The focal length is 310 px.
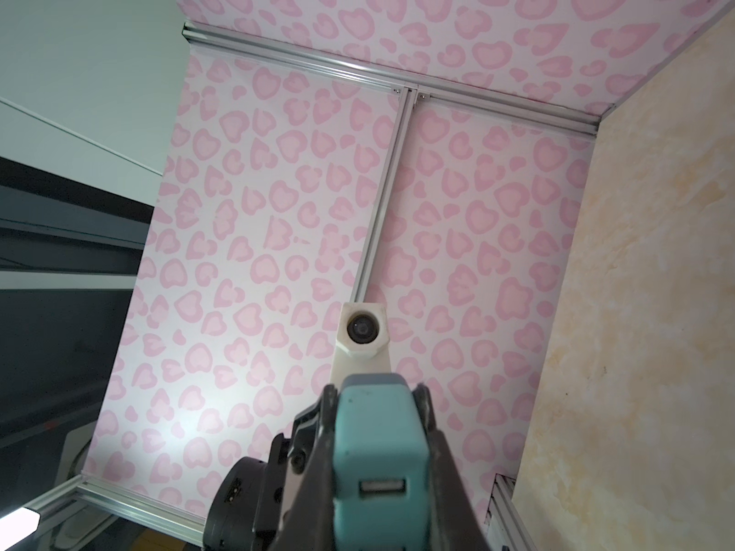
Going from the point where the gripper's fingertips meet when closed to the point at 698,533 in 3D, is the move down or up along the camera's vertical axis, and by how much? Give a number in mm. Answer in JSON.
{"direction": "down", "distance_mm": 155}

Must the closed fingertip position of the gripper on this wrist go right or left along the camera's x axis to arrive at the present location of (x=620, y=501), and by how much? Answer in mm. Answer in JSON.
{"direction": "right", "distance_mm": 284}

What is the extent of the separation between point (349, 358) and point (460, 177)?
59.6cm

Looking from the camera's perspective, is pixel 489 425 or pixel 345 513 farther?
pixel 489 425

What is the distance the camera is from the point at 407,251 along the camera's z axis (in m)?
0.703

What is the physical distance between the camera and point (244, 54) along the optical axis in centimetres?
75.7

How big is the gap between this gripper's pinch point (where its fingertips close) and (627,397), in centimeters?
42.0

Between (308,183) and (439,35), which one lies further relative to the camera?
(308,183)

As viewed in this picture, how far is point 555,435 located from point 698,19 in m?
0.594

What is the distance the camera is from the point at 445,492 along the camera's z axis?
69 millimetres

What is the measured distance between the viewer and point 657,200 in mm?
389

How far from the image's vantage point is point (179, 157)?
2.559 feet

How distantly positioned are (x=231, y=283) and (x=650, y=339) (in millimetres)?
771

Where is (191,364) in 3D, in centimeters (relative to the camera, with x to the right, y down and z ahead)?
(-41.8, 20.0, 75.0)

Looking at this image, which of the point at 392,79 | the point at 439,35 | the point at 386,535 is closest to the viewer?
the point at 386,535

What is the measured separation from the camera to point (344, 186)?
2.383 ft

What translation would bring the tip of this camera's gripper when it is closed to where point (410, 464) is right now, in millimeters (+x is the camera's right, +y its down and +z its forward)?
(8, -7, -18)

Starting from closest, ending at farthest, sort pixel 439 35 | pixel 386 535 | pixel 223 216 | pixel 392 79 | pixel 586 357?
1. pixel 386 535
2. pixel 586 357
3. pixel 439 35
4. pixel 392 79
5. pixel 223 216

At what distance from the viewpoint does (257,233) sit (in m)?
0.747

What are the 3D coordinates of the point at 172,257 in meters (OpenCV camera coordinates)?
(-0.473, -0.040, 0.771)

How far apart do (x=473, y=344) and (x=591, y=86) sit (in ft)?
1.726

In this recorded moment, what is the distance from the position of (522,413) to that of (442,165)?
0.546 meters

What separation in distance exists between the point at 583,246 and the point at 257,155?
2.375ft

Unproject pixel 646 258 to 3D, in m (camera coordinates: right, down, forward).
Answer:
(0.361, -0.020, 0.383)

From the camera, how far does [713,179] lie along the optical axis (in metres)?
0.317

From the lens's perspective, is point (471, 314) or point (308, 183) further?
point (308, 183)

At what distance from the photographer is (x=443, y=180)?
699mm
